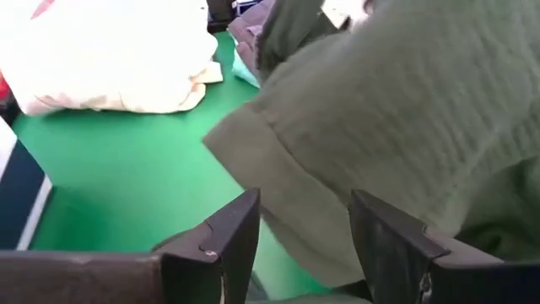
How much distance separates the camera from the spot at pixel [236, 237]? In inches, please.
2.8
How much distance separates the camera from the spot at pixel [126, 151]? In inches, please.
14.9
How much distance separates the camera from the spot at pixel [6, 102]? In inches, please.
17.1
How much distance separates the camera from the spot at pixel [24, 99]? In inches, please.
15.8
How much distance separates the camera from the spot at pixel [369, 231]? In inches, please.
3.4
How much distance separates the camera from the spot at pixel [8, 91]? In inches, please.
17.6
